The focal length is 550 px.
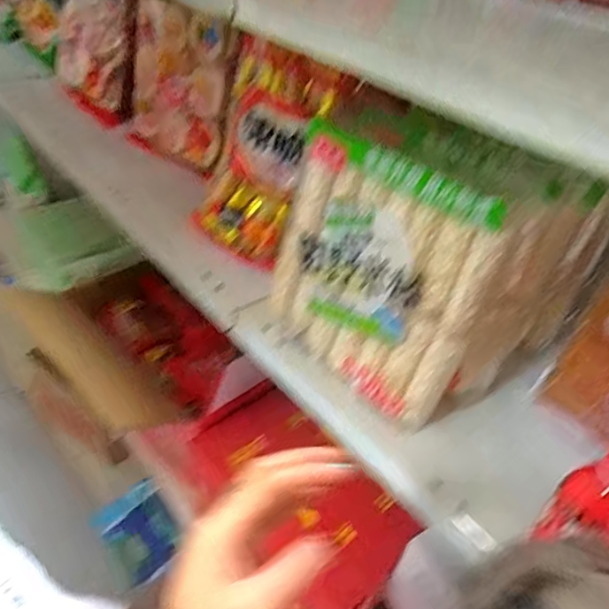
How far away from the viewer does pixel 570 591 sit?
0.27 metres

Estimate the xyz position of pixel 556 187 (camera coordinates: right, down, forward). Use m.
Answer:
(0.209, -0.097, 0.456)

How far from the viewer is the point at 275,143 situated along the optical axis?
0.67 meters

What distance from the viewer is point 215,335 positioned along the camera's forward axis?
3.489ft

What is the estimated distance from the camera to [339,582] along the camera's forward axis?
28.94 inches

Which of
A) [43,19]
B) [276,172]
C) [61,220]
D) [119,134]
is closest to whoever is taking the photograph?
[276,172]

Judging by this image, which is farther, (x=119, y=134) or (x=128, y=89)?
(x=119, y=134)

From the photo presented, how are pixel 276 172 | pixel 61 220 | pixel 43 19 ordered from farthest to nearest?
pixel 61 220 → pixel 43 19 → pixel 276 172

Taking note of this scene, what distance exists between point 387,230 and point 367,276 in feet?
0.16

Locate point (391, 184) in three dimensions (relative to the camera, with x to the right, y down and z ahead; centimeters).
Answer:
(7.7, -10.6, 48.7)

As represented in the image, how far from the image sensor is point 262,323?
0.65 meters

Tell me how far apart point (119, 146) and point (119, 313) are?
0.41 m

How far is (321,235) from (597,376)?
284 millimetres

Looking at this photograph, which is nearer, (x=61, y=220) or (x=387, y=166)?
(x=387, y=166)

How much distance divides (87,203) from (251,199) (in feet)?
3.20

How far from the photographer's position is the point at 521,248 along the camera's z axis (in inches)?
19.03

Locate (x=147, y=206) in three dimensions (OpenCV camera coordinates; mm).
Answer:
(-435, -271, 1520)

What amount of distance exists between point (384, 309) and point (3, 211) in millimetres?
1525

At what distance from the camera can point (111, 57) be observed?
103.5 centimetres

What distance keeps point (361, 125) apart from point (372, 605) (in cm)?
60.7

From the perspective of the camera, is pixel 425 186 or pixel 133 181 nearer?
pixel 425 186

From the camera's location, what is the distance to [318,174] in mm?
540

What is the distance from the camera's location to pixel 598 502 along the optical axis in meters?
0.40
